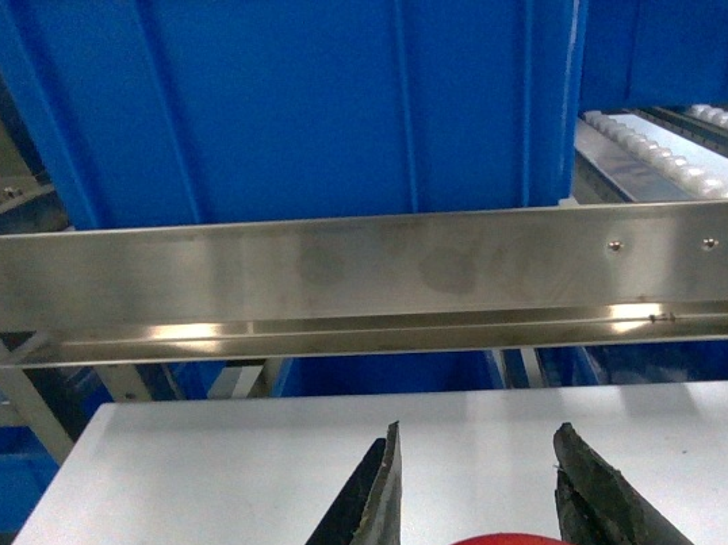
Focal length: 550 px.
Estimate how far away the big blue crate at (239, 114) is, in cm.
31.1
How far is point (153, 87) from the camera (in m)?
0.29
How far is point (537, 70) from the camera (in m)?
0.29
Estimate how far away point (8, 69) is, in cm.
29.3
